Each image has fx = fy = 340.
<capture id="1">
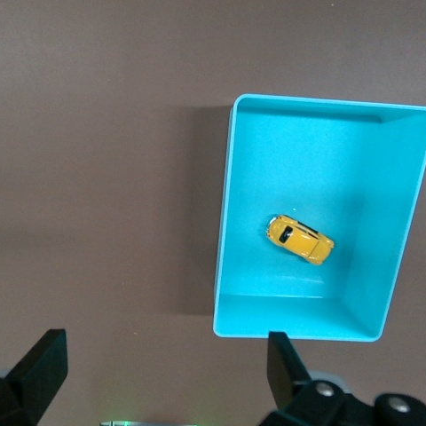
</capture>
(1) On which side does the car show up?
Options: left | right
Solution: right
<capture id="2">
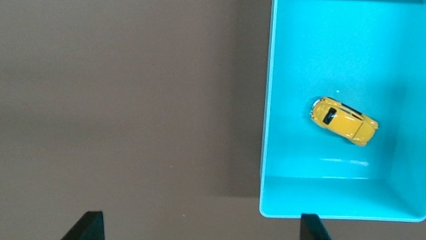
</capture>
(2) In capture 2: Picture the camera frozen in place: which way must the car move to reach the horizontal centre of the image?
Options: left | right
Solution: left
